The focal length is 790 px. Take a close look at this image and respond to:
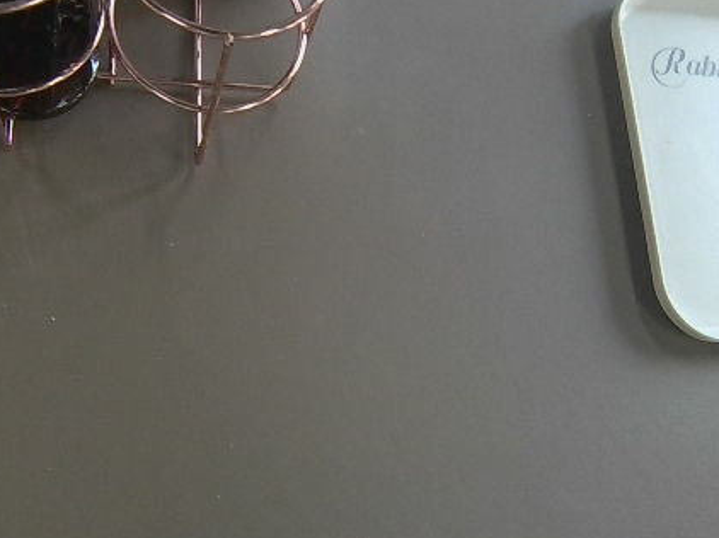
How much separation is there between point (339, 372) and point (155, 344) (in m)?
0.088

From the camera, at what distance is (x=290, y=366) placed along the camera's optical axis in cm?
37.2

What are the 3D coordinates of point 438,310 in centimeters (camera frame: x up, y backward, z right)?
(-2.1, -40.3, 4.0)

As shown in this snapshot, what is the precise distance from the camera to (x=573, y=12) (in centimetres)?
48.2

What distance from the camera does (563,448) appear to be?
403mm

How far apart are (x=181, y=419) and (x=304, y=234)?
0.108 metres

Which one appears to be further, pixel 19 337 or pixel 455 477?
pixel 455 477

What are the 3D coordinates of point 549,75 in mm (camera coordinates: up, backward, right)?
(110, -464, 108)

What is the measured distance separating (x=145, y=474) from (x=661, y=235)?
0.306 metres

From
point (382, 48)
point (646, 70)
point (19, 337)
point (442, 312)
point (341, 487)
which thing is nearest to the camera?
point (19, 337)

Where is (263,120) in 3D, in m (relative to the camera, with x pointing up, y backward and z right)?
(0.076, -0.403, -0.049)

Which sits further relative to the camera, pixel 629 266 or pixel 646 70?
pixel 646 70

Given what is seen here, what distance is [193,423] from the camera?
1.152 ft

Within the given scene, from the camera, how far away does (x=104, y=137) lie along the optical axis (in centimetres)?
37.5

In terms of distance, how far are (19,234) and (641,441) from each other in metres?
0.325

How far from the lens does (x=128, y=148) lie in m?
0.377

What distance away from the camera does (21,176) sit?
0.358 metres

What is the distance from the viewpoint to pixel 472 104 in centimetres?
44.3

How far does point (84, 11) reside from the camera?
314mm

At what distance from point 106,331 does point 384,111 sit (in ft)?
0.605

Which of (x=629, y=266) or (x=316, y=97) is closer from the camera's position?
(x=316, y=97)

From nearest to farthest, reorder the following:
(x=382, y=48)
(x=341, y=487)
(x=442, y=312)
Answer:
(x=341, y=487), (x=442, y=312), (x=382, y=48)
